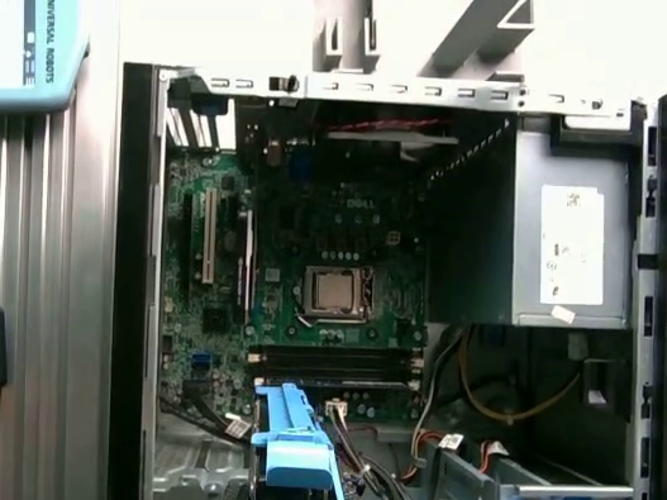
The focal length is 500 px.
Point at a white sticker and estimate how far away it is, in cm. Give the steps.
Position in the image: (572, 212)
Edges: (572, 187), (572, 304)
Span in pixels = 304 − 187 = 117 px
Actual span ≈ 7.8 cm
Distance from the camera = focal length × actual span / span in pixels = 500 × 7.8 / 117 = 33.3 cm
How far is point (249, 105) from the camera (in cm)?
35.0
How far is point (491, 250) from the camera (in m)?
0.361
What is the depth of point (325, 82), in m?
0.311
